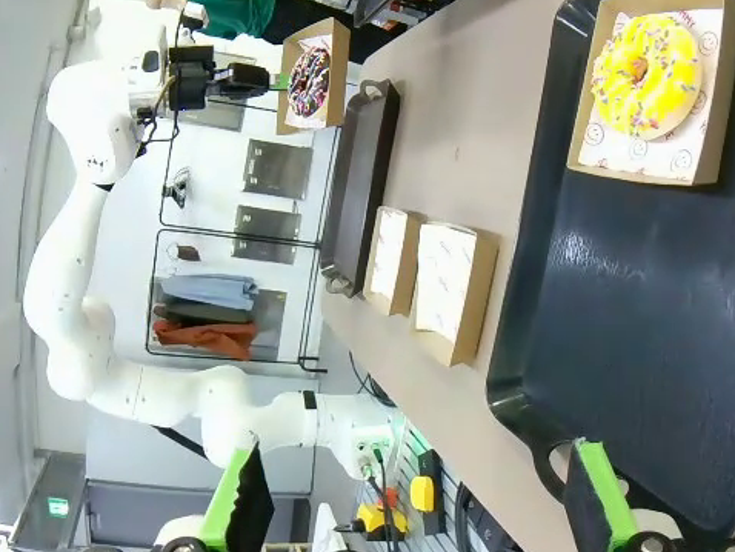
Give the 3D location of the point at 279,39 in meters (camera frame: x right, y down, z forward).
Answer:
(-0.487, -1.267, 2.793)

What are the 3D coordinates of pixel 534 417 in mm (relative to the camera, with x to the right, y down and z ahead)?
(139, 119, 444)

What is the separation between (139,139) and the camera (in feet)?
2.40

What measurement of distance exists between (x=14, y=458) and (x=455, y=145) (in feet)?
13.66

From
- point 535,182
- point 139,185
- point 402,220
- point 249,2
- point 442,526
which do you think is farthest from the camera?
point 139,185

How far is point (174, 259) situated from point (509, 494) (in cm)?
397.1

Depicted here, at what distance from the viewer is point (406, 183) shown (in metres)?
0.83

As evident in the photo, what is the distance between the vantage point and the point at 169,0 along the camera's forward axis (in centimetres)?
247.8

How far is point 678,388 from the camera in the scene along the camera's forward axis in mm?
307

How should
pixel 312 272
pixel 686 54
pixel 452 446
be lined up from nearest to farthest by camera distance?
pixel 686 54
pixel 452 446
pixel 312 272

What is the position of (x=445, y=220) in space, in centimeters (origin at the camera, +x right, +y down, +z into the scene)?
(9.6, -6.9, 68.8)

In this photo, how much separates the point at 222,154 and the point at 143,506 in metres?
2.91

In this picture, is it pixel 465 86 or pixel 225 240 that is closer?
pixel 465 86

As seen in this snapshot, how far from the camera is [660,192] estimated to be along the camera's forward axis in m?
0.34

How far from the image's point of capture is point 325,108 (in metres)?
0.65

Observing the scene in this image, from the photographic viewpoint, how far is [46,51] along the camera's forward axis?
3.13 meters

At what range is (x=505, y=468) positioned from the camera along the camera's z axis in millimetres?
485

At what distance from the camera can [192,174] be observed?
13.276ft

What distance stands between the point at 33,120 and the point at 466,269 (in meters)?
3.69

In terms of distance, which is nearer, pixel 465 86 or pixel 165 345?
pixel 465 86

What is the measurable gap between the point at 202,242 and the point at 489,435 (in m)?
3.88

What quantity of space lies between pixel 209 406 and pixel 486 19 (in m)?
0.82

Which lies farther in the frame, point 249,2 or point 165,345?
point 165,345
